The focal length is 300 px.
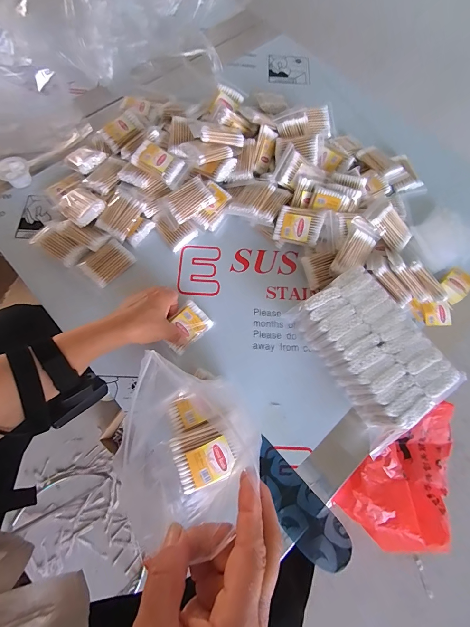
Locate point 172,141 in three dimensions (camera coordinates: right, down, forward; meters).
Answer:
(-0.111, -0.304, 0.531)

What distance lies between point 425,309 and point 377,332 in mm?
153

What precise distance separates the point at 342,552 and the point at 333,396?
0.193 metres

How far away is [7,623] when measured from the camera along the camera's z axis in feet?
0.893

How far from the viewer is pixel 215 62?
1.874ft

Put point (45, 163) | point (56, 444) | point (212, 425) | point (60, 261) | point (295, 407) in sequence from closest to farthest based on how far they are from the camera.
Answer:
point (212, 425), point (295, 407), point (60, 261), point (45, 163), point (56, 444)

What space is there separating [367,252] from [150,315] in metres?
0.356

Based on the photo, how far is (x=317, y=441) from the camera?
42.7 cm

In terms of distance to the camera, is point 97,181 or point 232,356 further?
point 97,181

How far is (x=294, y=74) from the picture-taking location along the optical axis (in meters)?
0.675

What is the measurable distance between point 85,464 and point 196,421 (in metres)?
0.641

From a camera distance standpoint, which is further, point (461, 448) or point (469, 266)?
point (461, 448)

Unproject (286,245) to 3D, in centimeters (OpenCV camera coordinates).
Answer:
(9.1, -11.9, 52.4)

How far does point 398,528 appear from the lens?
0.636 meters

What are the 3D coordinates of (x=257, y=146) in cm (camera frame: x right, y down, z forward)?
(3.9, -29.2, 52.4)

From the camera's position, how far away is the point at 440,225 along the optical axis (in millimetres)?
525

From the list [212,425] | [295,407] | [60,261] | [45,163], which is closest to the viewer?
[212,425]

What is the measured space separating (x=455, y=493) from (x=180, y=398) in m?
0.916

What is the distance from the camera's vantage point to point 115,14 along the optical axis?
57.3 centimetres

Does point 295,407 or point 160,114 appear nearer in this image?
point 295,407

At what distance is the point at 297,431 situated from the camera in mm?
430

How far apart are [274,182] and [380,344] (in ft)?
1.043

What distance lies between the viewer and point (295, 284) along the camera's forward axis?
0.508m
